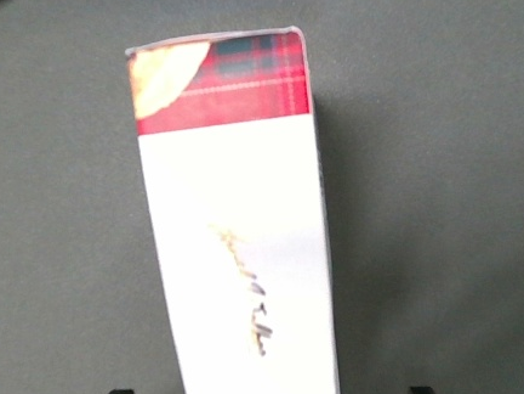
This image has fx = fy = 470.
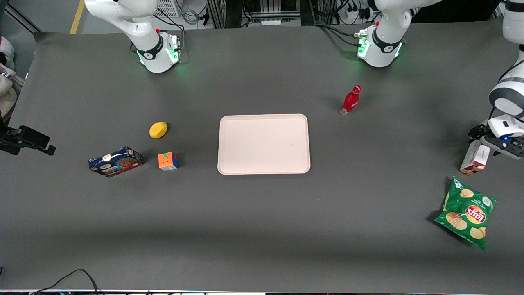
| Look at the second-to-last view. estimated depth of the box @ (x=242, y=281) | 10 cm |
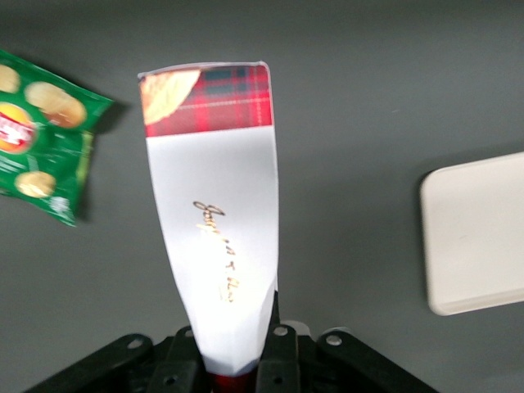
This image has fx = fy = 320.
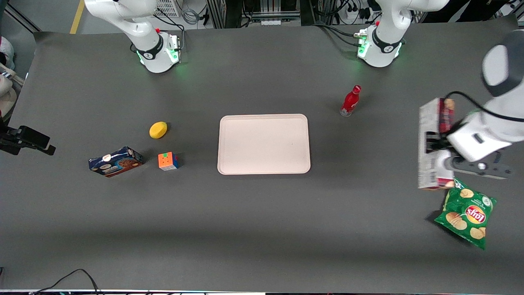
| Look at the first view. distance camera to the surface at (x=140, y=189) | 20 cm |
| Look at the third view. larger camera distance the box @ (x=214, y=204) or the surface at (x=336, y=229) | the surface at (x=336, y=229) |
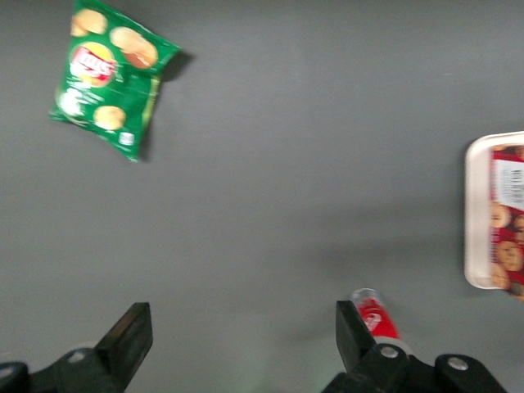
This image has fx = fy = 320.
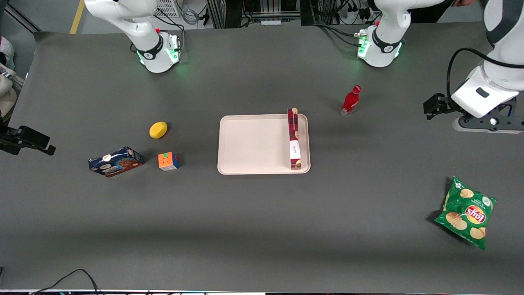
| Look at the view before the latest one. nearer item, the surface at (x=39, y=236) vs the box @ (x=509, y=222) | the box @ (x=509, y=222) |
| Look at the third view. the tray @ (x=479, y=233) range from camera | 54 cm |
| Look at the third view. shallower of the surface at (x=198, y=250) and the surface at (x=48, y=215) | the surface at (x=198, y=250) |
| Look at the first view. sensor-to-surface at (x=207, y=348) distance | 10 cm |
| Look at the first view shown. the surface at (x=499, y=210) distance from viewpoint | 18 cm |
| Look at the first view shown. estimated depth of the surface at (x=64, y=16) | 20 cm |
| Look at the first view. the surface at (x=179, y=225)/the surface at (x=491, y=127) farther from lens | the surface at (x=491, y=127) |
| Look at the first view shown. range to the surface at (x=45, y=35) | 21 cm |
